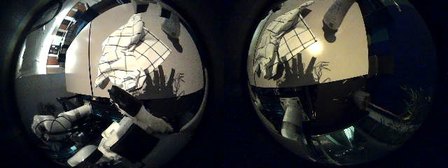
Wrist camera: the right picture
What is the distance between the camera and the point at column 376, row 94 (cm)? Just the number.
128.5
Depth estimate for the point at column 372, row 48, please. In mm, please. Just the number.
1184
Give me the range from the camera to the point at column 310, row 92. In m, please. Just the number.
0.664
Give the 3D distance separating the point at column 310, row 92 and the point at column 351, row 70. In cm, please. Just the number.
71.9
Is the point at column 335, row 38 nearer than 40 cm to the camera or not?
Yes.
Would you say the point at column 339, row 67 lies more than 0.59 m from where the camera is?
No.
